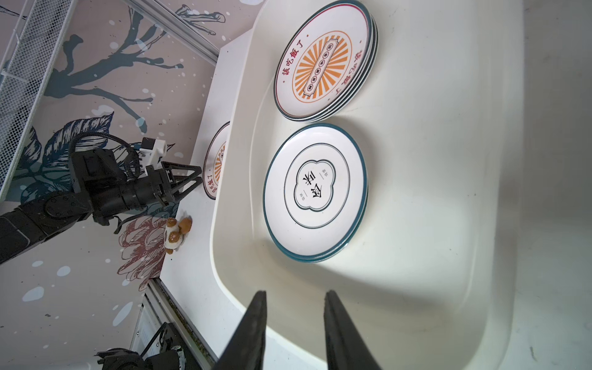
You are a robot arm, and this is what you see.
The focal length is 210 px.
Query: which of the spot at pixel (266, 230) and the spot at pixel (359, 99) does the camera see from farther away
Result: spot at pixel (266, 230)
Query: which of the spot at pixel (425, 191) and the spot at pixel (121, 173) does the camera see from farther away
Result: spot at pixel (121, 173)
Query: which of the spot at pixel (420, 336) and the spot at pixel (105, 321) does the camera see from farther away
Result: spot at pixel (105, 321)
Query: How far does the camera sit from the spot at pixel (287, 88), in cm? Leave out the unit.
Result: 36.9
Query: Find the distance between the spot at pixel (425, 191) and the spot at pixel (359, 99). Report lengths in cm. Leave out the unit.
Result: 15.0
